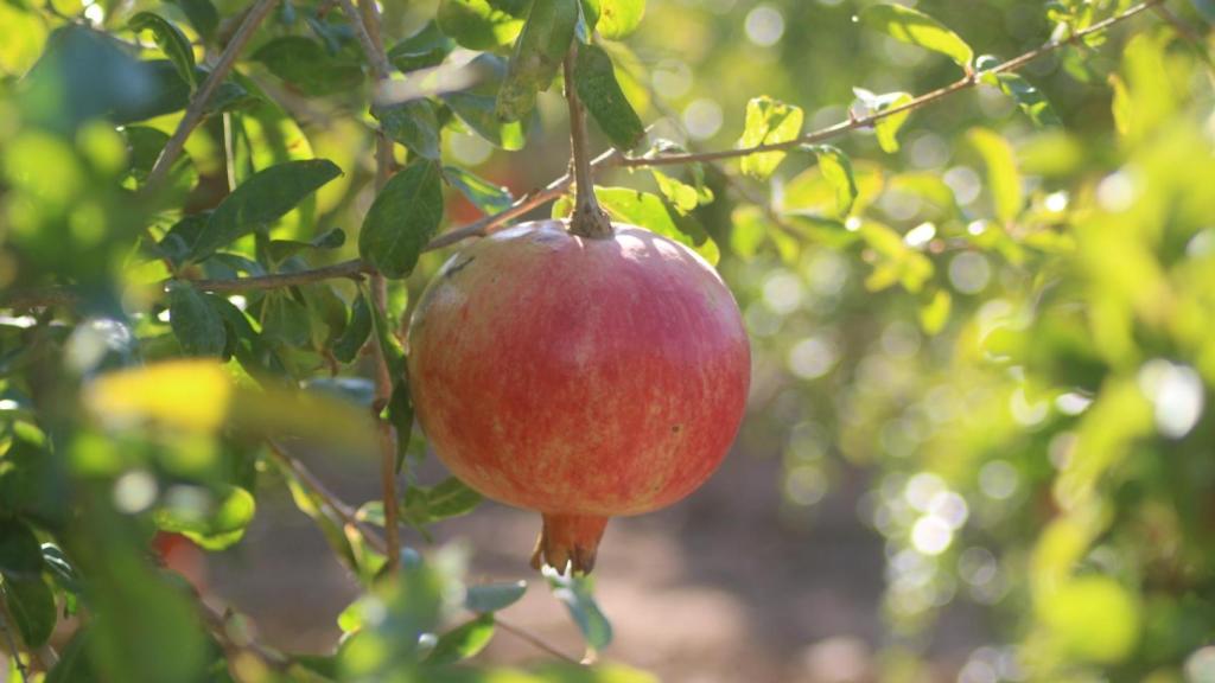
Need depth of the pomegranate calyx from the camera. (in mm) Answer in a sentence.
From the viewpoint of this photo, the pomegranate calyx is 616 mm away.

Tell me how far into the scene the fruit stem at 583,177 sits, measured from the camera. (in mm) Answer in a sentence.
In this image, the depth of the fruit stem at 583,177 is roughly 599 mm.

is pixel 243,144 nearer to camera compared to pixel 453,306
nope

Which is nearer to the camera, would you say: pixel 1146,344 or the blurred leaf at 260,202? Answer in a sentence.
Between the blurred leaf at 260,202 and pixel 1146,344, the nearer to the camera turns out to be pixel 1146,344.

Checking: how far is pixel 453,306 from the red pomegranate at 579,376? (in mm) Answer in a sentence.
In the real scene, pixel 453,306 and the red pomegranate at 579,376 are separated by 43 mm, point to point.

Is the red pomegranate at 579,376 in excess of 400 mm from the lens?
yep

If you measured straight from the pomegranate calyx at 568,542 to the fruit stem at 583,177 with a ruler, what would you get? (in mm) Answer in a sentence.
The distance of the pomegranate calyx at 568,542 from the fruit stem at 583,177 is about 100 mm.

